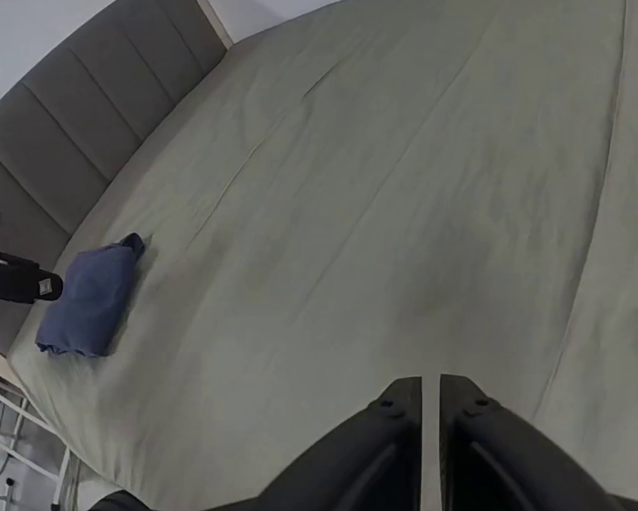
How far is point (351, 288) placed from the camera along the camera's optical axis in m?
0.36

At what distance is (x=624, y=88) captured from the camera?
0.32 metres

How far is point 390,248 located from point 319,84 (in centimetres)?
42.1

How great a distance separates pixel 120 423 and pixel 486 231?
445 millimetres

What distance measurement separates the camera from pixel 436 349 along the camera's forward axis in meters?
0.28

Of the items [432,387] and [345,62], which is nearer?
[432,387]

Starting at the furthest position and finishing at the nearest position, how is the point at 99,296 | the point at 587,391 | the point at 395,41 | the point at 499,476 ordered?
1. the point at 395,41
2. the point at 99,296
3. the point at 587,391
4. the point at 499,476

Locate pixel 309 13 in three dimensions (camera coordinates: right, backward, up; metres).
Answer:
(-0.061, -1.034, 0.693)

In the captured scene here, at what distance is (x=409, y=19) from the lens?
2.222 ft

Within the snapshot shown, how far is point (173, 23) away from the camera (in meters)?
1.05

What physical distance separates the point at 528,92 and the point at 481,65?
104 millimetres

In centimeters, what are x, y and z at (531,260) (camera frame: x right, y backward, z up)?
(16.4, -28.0, -0.6)

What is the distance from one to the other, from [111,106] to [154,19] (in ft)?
1.00

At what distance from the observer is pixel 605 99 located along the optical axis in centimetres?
32.7

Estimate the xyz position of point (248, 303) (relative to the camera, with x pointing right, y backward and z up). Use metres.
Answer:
(-0.074, -0.417, -0.049)

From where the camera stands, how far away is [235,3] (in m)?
1.13

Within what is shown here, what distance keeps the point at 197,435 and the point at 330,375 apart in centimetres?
15.0

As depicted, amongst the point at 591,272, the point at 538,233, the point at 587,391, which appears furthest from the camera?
the point at 538,233

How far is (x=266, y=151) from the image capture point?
595mm

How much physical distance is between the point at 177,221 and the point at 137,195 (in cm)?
23.5

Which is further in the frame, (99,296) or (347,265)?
(99,296)

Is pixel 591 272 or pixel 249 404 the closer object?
pixel 591 272

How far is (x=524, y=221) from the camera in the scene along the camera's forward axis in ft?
0.99
